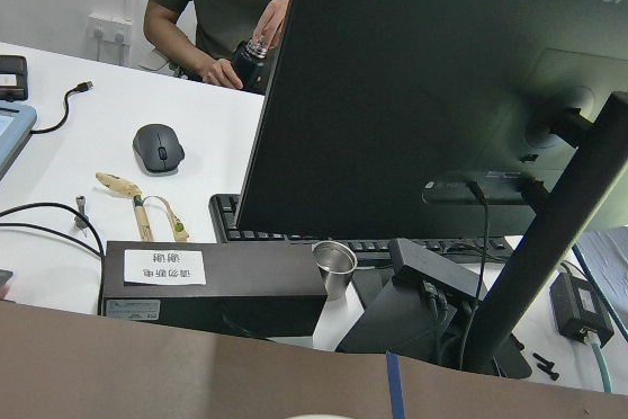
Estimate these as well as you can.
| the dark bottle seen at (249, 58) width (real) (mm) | 69 |
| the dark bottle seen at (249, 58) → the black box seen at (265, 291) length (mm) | 766 |
